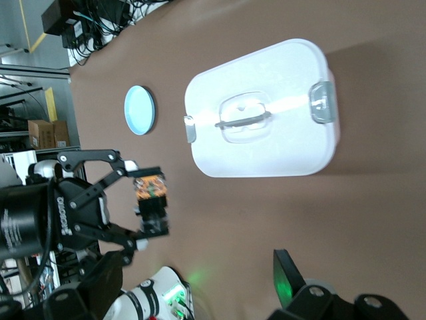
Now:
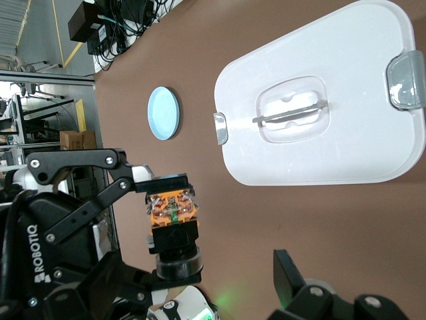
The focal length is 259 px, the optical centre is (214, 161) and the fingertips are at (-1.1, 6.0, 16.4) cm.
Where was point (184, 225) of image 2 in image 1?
[159, 198]
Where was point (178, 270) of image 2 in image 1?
[154, 226]
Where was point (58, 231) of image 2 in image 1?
[78, 200]
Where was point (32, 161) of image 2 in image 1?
[61, 157]
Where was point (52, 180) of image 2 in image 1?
[74, 169]
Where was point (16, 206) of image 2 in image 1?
[52, 185]
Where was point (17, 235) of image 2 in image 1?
[53, 204]
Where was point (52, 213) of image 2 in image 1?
[73, 189]
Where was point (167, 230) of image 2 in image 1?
[148, 201]
